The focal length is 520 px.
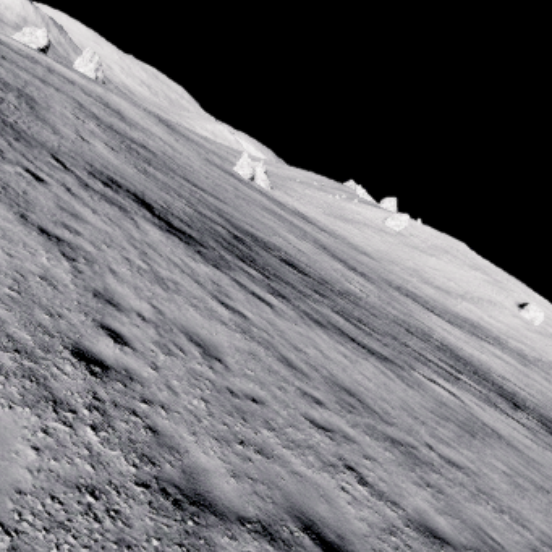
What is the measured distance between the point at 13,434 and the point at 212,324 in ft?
19.7

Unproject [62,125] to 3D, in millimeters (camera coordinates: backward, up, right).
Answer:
(-23543, 6857, -9908)

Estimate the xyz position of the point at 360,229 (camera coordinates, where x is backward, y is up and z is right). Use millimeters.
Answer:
(-80141, 6470, 11818)

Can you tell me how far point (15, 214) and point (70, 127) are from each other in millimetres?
17679

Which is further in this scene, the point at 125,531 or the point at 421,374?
the point at 421,374

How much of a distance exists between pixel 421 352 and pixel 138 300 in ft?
57.3

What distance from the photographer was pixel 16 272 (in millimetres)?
6813

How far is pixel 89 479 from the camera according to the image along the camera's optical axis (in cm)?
403

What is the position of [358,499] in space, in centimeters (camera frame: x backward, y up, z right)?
(-676, -296, 106)

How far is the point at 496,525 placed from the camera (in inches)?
353

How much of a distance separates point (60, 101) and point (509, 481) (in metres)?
32.5

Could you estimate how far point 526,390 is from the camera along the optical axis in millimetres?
34676

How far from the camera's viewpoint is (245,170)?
2794 inches

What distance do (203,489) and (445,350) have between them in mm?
26935

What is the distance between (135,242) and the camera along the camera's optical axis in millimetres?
12137

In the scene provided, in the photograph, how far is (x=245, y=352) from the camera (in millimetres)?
9528

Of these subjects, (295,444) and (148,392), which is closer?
(148,392)

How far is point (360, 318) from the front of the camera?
876 inches

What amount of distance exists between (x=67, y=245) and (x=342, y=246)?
168 ft

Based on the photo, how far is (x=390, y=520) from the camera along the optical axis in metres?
6.76

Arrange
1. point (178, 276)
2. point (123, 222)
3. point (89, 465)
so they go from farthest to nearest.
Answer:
point (123, 222), point (178, 276), point (89, 465)

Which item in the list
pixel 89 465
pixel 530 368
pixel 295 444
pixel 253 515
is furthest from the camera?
pixel 530 368

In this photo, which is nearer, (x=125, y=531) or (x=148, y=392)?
(x=125, y=531)
